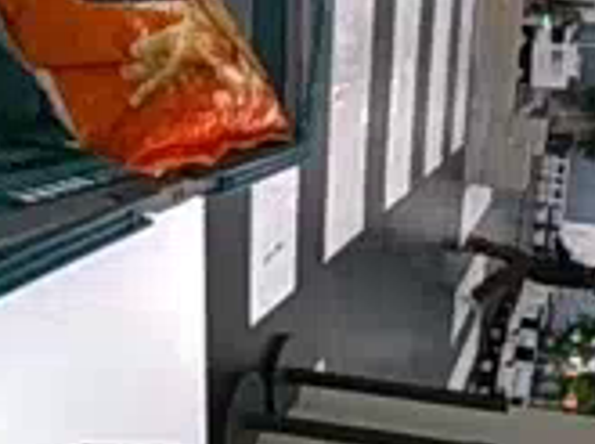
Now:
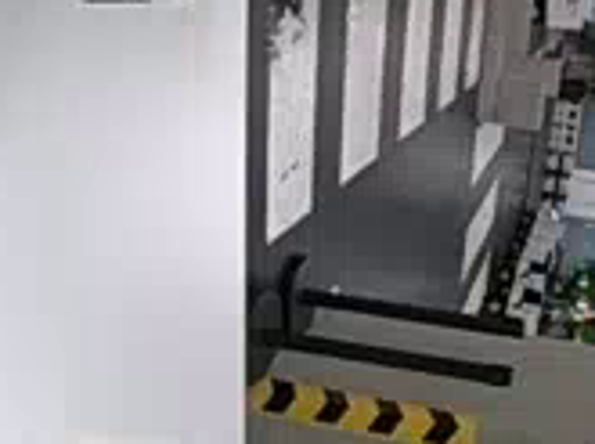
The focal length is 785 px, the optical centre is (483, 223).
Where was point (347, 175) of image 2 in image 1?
[332, 250]
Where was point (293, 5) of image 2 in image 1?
hidden
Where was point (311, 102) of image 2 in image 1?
[294, 184]
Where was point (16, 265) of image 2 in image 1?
out of view
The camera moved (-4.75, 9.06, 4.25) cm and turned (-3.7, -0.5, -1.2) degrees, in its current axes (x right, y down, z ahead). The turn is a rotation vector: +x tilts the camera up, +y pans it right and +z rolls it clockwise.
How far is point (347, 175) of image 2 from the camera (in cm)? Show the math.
In image 1: (332, 250)
Lens distortion: small
Corrected for the turn = (332, 250) rotated by (3.7, 0.5, 1.2) degrees = (339, 196)
Shift in y = 196 - 175 = 21 px
Pixels from centre = 196 - 223 = -27 px
Depth = (focal length * move down - pixels from centre * move ahead) / shift = (785 * 9.06 - (-27) * 4.25) / 21 = (7112.1 - (-114.75)) / 21 = 7226.85 / 21 = 344.1 cm
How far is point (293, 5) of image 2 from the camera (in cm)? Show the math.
In image 1: hidden, so can't triangulate
Depth by eye ≈ 258.2 cm
